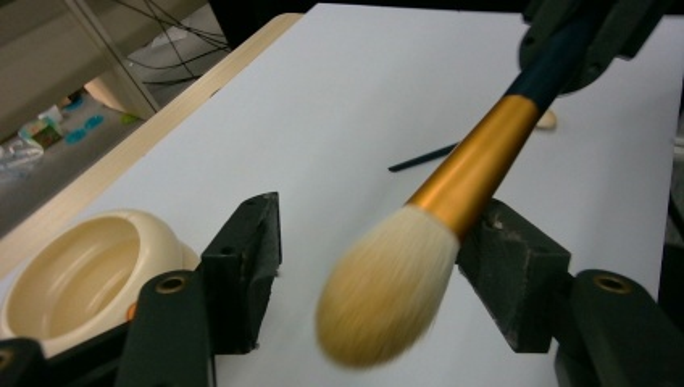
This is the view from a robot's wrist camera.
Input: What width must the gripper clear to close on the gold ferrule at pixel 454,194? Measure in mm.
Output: 14 millimeters wide.
